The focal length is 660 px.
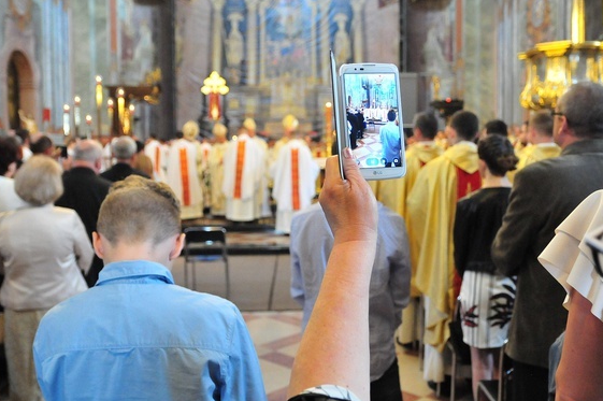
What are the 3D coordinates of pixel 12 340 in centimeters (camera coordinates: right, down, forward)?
(-164, 80, 385)

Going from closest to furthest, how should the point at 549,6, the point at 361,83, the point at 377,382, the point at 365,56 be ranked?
the point at 361,83 → the point at 377,382 → the point at 549,6 → the point at 365,56

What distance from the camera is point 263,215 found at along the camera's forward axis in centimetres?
1354

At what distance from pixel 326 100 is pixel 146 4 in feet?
23.0

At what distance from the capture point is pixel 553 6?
38.7 ft

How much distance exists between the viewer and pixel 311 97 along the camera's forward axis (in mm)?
24461

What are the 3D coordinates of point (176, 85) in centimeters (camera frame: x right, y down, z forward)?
(-442, -409, 2369)

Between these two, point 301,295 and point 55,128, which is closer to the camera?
point 301,295

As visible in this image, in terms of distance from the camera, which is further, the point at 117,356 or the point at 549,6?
the point at 549,6

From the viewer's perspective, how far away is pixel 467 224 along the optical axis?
3750 mm

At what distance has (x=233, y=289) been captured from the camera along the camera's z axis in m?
8.10

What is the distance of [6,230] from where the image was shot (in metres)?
3.71

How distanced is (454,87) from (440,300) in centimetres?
1440

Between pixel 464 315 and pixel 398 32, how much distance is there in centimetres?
2037

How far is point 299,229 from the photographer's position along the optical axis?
113 inches

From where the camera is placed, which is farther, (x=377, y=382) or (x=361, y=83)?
(x=377, y=382)

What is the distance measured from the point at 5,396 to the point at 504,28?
42.4 feet

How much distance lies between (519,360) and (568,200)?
754mm

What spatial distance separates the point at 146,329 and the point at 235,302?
19.0 feet

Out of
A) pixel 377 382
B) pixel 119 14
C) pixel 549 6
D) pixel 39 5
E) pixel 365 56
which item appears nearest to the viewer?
pixel 377 382

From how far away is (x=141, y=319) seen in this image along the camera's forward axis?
1.71 metres

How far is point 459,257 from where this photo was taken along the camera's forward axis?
3.82m

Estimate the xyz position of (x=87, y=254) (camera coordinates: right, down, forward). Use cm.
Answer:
(-123, 31, 386)
